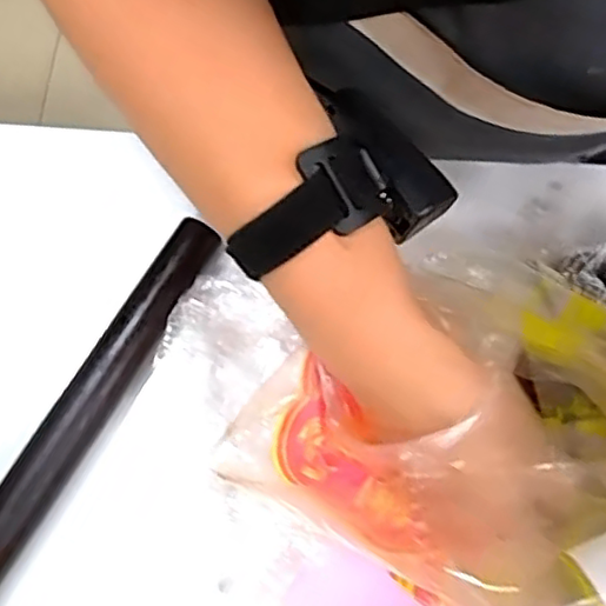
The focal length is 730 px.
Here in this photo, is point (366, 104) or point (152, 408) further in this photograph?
point (152, 408)

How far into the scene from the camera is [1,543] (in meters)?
0.349

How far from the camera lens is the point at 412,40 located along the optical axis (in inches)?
12.29

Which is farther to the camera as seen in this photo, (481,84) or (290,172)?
(481,84)

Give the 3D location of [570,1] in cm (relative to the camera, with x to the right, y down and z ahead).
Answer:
(10.8, -12.2, 29.0)

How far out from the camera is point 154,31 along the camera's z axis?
0.831 feet

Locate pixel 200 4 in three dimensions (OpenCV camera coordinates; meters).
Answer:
(-0.037, -0.110, 0.258)

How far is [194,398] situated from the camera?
15.03 inches

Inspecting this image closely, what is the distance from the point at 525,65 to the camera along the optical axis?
0.310 m

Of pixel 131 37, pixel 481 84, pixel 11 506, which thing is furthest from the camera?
pixel 11 506

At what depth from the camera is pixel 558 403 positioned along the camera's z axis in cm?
35.4

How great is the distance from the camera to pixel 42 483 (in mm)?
357

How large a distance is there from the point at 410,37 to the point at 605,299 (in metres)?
0.143

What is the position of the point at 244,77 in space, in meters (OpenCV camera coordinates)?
(-0.022, -0.085, 0.267)

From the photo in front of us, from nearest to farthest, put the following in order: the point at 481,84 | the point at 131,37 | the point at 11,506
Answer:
the point at 131,37 → the point at 481,84 → the point at 11,506

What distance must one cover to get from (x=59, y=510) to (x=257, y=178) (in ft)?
0.685

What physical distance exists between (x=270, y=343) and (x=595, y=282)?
0.531 ft

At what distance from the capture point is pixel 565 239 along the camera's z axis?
41.1 cm

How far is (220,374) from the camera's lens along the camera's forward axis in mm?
388

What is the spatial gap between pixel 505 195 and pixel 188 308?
0.196 meters

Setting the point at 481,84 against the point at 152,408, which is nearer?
the point at 481,84

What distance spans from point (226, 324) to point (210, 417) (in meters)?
0.048

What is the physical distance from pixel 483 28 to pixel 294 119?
0.092 meters
